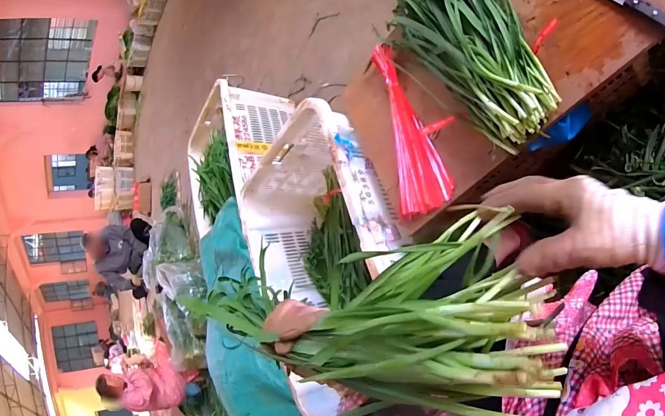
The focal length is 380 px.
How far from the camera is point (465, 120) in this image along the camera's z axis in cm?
53.6

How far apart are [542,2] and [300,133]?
1.932 ft

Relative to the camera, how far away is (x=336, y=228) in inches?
36.97

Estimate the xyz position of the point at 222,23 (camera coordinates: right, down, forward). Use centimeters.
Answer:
(-73.4, -113.4, 211.2)

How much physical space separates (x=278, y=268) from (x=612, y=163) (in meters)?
0.841

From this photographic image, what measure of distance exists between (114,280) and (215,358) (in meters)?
2.213

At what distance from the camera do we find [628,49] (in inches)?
14.02

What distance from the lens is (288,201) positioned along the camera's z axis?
1112 mm

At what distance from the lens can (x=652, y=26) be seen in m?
0.319

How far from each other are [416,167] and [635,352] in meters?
0.454

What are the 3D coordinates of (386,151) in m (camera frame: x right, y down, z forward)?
(0.097, -0.104, 0.689)

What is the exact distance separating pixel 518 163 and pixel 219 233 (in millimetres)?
870

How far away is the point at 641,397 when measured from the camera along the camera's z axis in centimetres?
19.3

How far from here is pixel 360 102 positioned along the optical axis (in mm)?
763

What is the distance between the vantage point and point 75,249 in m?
5.573

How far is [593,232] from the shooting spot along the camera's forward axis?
0.728 feet

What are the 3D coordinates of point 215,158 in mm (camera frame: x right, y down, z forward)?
(-408, -172, 1266)
